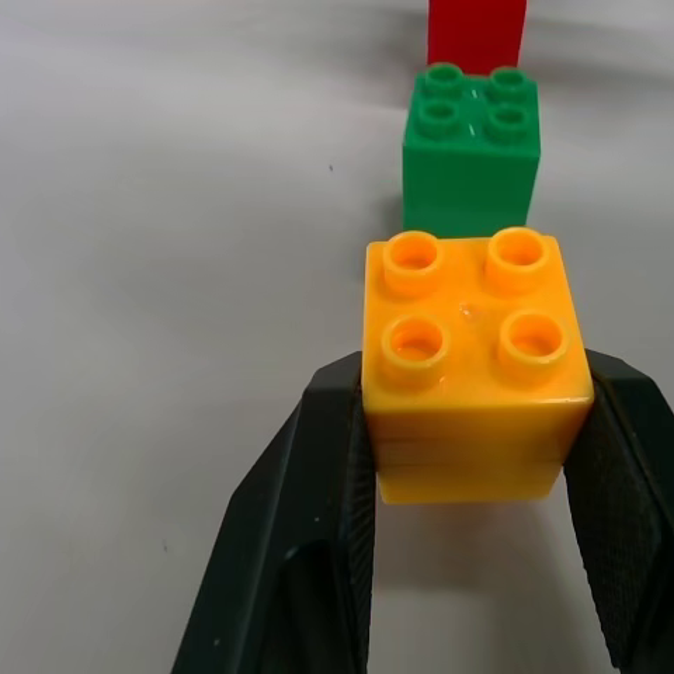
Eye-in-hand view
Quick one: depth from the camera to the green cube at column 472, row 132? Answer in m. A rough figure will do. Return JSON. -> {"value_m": 0.13}
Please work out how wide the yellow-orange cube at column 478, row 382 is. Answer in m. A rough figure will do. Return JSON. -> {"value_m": 0.03}
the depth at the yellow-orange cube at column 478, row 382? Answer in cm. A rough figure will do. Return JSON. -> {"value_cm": 8}
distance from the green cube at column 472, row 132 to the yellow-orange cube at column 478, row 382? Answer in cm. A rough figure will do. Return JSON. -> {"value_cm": 8}
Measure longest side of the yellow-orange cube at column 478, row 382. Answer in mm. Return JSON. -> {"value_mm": 46}
